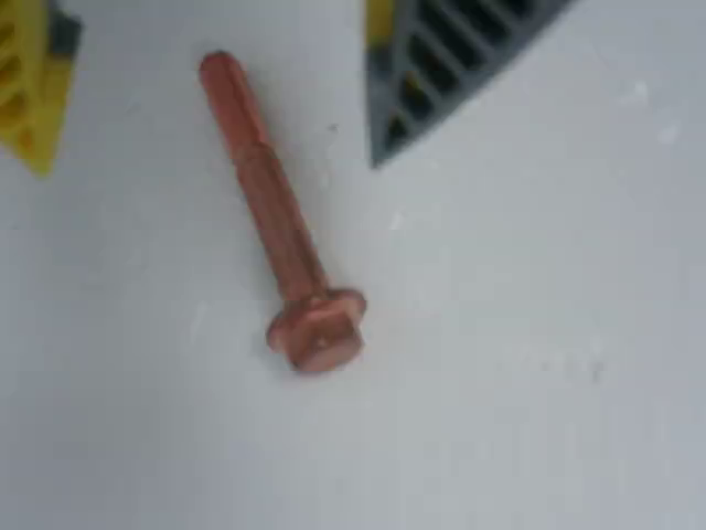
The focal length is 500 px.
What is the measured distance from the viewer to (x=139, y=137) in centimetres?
18.4

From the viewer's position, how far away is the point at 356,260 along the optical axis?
0.21m

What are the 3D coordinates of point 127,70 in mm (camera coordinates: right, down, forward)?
(-76, -67, 180)

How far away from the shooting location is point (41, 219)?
0.18 meters

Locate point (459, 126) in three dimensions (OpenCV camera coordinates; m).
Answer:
(0.051, -0.057, 0.216)

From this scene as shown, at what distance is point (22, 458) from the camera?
0.598 feet

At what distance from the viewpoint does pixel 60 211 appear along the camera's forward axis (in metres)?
0.18

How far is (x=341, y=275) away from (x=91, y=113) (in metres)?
0.11

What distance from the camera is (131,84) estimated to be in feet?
0.59

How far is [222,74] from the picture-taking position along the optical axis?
0.18 meters

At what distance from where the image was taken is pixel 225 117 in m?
0.18

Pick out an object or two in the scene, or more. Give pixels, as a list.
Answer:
- copper bolt [280,221]
